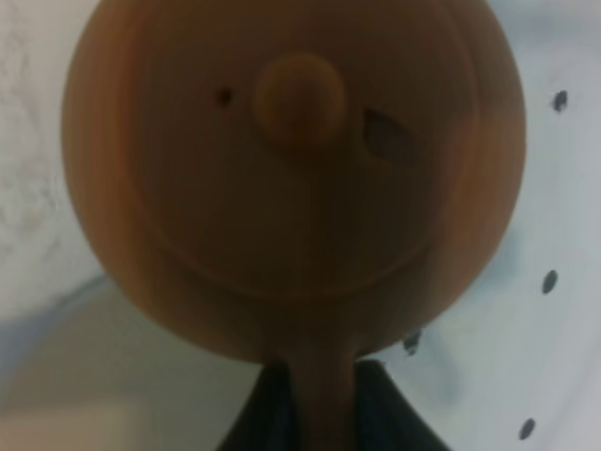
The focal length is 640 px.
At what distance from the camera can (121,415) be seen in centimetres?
19.3

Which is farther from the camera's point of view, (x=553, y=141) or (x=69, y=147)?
(x=553, y=141)

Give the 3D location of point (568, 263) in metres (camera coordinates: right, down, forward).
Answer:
(0.115, 0.016, 0.277)

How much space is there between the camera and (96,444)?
0.19 m

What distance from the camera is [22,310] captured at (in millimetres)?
175

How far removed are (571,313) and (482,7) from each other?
0.482 ft

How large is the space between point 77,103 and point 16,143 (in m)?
0.02

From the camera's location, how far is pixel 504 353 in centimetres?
27.4

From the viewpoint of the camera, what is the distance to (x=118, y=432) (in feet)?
0.64

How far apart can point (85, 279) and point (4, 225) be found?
2.6 cm

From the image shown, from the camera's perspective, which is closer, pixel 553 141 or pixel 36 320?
pixel 36 320

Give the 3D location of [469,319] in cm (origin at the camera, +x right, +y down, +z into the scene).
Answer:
(6.7, 3.7, 25.8)

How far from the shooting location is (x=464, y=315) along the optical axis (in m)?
0.26

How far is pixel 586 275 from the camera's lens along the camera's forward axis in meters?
0.29

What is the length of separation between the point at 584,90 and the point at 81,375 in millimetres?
207

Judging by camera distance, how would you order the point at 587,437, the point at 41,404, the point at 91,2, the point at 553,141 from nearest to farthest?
the point at 91,2, the point at 41,404, the point at 553,141, the point at 587,437

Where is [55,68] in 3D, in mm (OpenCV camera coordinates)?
(-62, -39, 162)

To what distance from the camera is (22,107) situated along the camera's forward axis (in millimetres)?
161

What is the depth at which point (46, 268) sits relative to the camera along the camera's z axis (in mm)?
174

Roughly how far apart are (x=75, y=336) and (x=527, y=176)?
0.569 ft

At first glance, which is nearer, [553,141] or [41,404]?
[41,404]

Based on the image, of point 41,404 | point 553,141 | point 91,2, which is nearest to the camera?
point 91,2

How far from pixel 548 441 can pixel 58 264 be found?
9.65 inches
